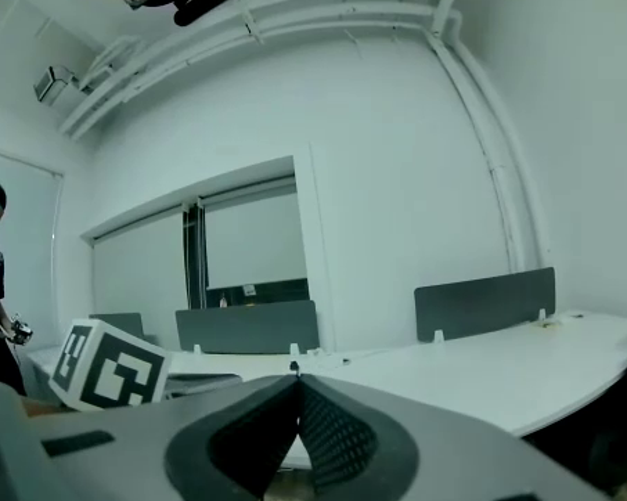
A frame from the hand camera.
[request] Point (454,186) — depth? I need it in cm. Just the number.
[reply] 96.8
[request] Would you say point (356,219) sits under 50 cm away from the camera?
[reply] No
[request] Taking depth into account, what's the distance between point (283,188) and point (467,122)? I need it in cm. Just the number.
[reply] 118.5
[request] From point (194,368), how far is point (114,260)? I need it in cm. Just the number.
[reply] 141.4
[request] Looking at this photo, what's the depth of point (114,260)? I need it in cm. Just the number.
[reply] 137.2
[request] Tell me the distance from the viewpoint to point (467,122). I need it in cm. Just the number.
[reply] 100.4
